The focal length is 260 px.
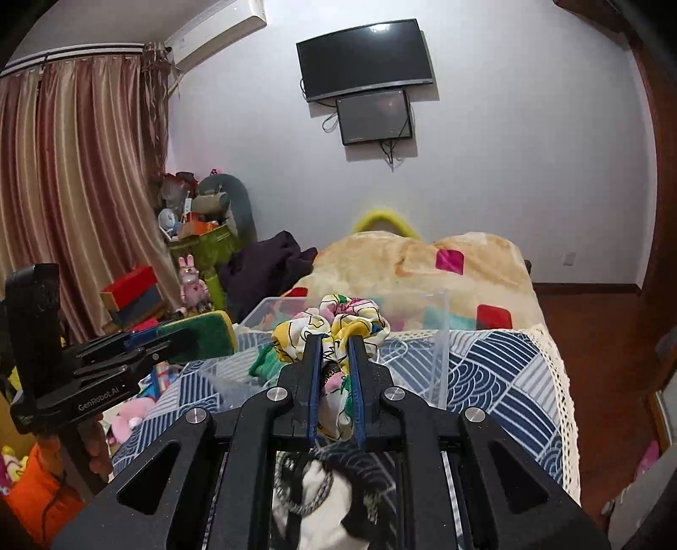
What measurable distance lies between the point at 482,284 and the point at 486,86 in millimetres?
1211

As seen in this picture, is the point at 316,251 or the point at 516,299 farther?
the point at 316,251

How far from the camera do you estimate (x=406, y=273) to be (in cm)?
69.0

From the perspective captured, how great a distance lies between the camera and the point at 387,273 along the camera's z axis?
2.374 ft

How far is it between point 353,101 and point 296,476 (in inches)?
60.38

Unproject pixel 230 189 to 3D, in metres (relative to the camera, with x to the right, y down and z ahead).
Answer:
(-0.695, -0.634, 1.648)

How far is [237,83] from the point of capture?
136.8 centimetres

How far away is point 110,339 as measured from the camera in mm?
167

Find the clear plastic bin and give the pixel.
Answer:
(440, 339)

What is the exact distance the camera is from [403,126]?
117.1 cm

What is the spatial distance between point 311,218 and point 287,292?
1.02 metres

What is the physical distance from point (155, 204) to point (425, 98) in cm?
204.1

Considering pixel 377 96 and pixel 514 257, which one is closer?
pixel 514 257

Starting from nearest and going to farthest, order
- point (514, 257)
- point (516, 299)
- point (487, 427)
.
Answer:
point (487, 427) → point (516, 299) → point (514, 257)

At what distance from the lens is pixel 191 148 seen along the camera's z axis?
5.646 ft

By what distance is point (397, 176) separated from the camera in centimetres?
138.7

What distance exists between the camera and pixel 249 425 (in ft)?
0.21

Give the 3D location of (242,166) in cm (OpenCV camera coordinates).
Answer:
(-62.8, -81.5, 166.4)
